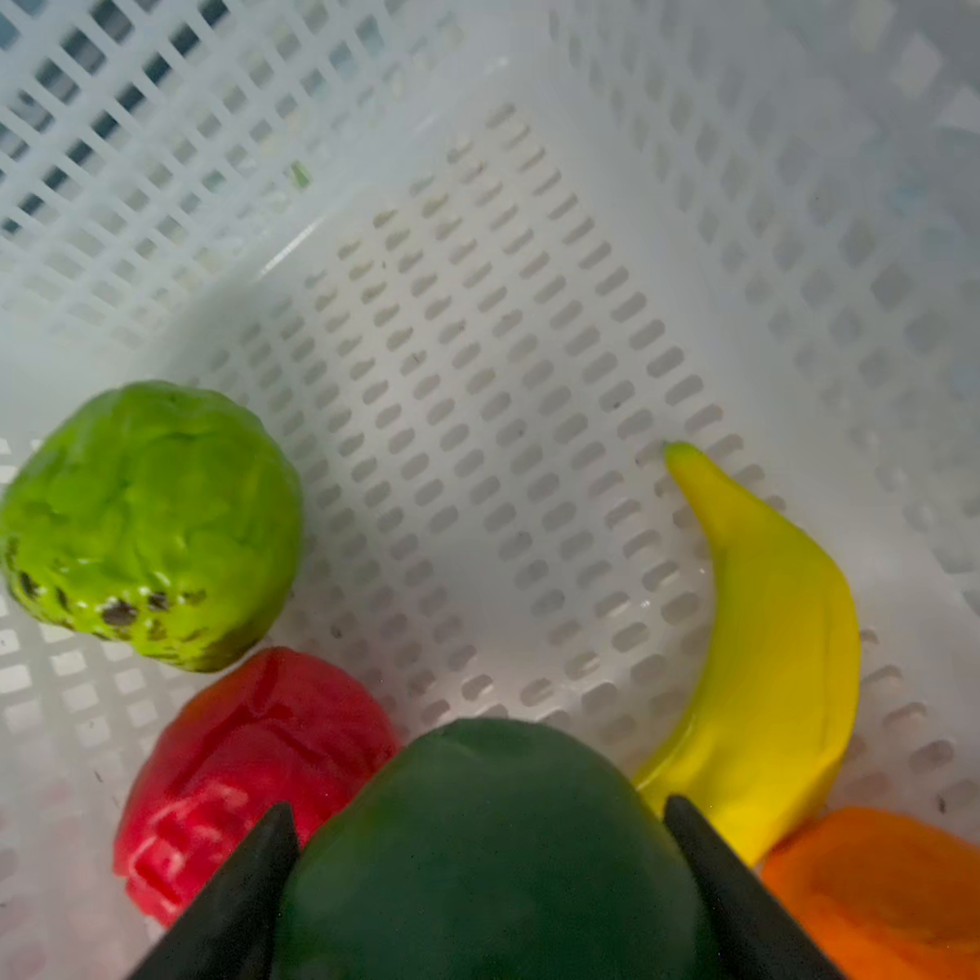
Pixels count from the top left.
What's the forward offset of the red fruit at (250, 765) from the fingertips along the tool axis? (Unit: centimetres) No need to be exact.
about 2 cm
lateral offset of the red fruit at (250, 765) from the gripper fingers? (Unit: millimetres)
48 mm to the left
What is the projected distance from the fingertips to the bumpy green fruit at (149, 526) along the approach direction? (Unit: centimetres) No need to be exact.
about 5 cm
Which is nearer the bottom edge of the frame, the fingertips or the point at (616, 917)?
the point at (616, 917)
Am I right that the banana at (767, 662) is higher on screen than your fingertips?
yes
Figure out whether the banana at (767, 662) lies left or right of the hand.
right
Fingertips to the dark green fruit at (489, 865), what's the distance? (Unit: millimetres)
about 32 mm
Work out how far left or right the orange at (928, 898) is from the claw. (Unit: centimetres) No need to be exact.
9 cm to the right
